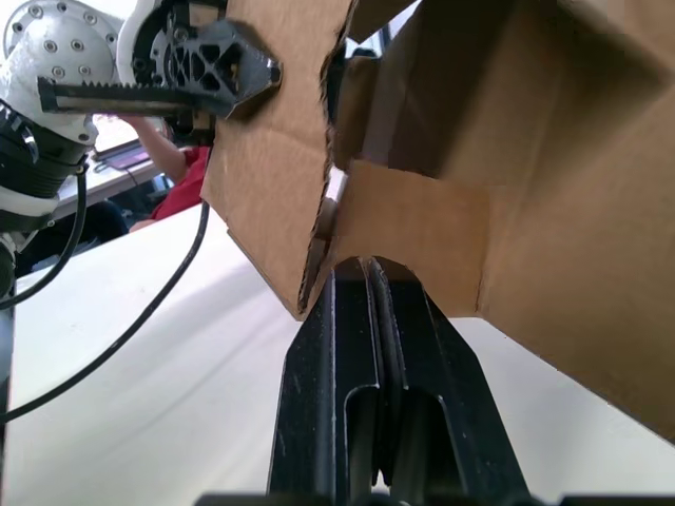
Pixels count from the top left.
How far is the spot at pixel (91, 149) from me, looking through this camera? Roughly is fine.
240 mm
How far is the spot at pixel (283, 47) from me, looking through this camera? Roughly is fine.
98 mm
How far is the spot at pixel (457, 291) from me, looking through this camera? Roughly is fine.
110 mm
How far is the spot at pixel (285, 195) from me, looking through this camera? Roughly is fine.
98 mm
